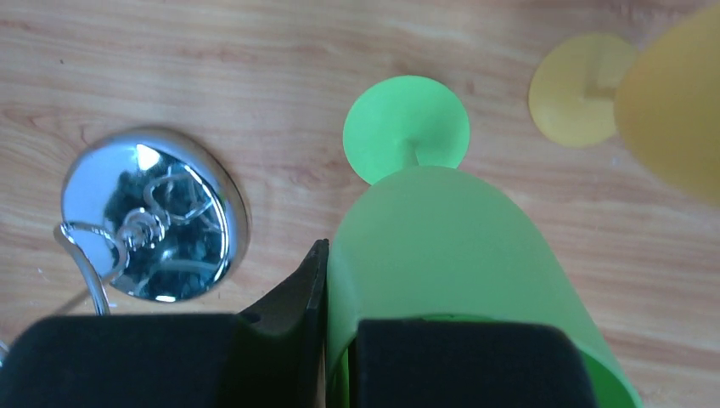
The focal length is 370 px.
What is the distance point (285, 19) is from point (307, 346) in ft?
0.787

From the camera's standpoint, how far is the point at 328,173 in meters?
0.279

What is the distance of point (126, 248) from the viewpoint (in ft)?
0.841

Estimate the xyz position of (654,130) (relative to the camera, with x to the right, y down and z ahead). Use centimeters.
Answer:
(11.2, -2.7, 13.6)

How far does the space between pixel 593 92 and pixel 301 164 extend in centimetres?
20.9

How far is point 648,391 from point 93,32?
537 millimetres

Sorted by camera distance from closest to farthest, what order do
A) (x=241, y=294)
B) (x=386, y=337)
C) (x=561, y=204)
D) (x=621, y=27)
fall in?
(x=386, y=337) < (x=621, y=27) < (x=561, y=204) < (x=241, y=294)

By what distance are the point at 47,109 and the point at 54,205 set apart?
81 millimetres

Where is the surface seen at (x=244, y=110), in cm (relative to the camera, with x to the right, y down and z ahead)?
(-8.2, -6.7, 26.8)

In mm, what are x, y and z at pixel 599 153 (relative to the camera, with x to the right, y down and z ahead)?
(174, -35, 260)

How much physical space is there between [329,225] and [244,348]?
0.255 metres

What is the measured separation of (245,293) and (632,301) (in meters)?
0.323

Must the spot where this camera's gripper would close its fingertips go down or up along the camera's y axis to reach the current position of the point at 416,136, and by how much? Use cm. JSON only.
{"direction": "up", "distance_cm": 5.7}

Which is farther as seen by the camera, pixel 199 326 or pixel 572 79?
pixel 572 79

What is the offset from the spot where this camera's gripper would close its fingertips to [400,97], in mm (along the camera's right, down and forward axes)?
(30, -77, 52)

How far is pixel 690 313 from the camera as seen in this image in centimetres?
29.6

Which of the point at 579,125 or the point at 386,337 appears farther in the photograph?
the point at 579,125

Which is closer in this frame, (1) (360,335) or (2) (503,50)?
(1) (360,335)

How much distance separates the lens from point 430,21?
24.0cm

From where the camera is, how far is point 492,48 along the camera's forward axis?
0.243m

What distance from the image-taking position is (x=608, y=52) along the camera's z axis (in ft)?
0.780

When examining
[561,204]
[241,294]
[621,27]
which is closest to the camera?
[621,27]

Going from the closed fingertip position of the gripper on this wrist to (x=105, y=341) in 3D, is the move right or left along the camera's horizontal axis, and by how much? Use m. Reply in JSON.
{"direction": "left", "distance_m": 0.016}

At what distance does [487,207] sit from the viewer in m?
0.100

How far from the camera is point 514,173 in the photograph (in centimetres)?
26.9

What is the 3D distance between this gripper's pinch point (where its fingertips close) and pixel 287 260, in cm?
16.8

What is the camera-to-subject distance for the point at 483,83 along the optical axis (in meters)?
0.251
